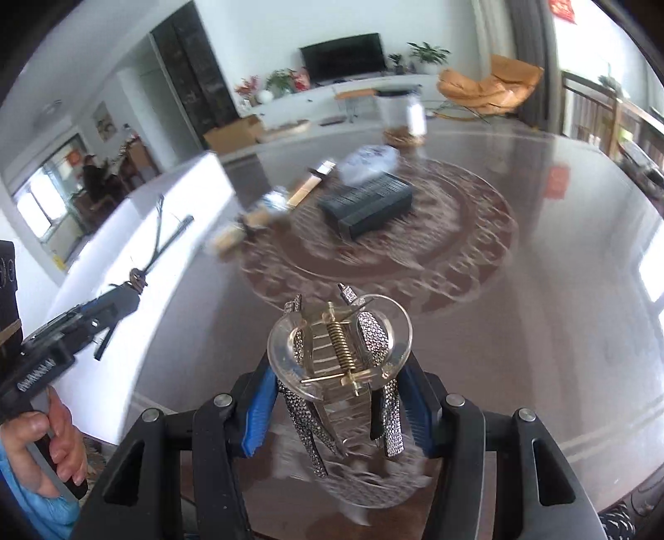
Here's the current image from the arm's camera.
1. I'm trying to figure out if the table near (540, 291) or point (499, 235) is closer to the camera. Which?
The table near (540, 291).
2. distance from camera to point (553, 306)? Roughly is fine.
Approx. 17 centimeters.
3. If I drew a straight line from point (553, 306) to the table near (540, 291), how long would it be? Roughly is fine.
Approx. 2 centimeters.
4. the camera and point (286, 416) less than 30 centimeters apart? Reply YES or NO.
YES.
